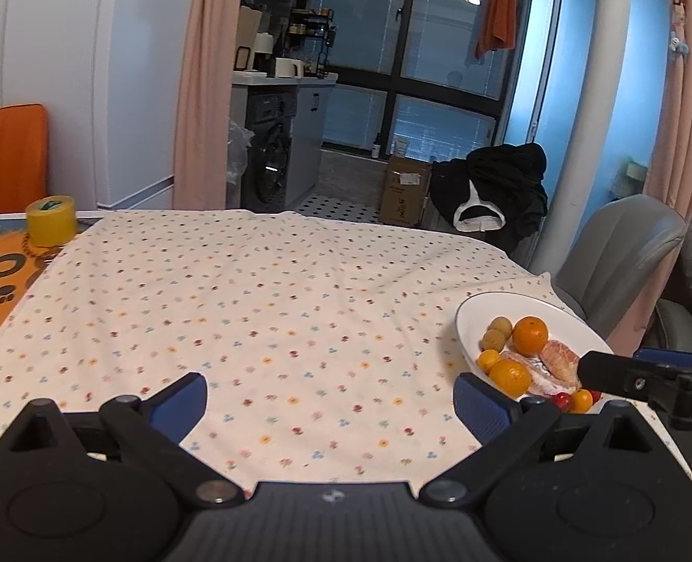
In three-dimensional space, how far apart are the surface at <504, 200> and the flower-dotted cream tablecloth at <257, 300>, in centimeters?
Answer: My estimate is 108.3 centimeters.
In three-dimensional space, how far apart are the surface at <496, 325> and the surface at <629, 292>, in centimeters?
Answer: My estimate is 77.1 centimeters.
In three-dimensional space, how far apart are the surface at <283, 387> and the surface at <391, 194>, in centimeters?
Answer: My estimate is 241.2 centimeters.
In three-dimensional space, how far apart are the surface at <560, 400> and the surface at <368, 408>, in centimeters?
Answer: My estimate is 18.0 centimeters.
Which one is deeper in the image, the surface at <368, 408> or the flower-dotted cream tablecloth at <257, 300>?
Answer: The flower-dotted cream tablecloth at <257, 300> sits farther back.
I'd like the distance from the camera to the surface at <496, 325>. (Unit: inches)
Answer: I'd say 16.2 inches.
